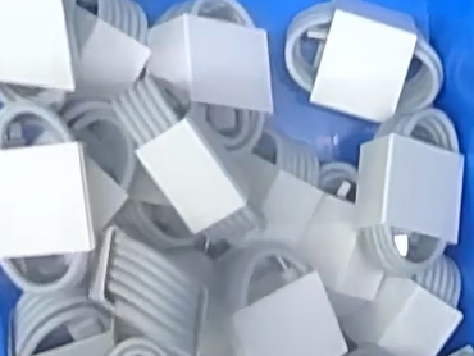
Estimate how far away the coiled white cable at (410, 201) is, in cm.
32.5
